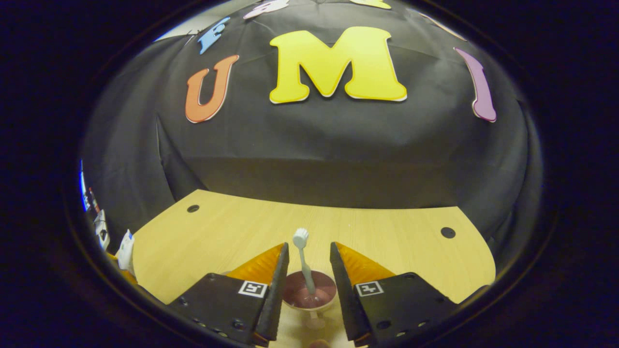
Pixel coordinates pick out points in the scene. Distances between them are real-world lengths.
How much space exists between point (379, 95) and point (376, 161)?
0.606 feet

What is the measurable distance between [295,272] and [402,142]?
0.36m

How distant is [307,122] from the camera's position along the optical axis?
1.168 feet

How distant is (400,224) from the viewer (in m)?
0.35

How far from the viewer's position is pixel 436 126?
26.0cm

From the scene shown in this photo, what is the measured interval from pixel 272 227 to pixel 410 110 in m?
0.48

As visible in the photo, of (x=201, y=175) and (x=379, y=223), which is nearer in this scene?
(x=379, y=223)

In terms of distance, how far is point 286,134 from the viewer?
382 millimetres

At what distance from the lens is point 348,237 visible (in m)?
0.34

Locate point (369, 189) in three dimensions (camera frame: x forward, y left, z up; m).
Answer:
(0.402, -0.161, -0.036)

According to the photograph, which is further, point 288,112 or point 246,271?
point 288,112

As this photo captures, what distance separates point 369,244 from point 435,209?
29.9 centimetres

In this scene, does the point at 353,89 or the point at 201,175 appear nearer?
the point at 353,89

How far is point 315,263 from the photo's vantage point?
0.895 ft

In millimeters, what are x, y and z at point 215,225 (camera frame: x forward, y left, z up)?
(373, 279, -157)

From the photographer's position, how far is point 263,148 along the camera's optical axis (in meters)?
0.41

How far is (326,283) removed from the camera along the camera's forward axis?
0.522 ft
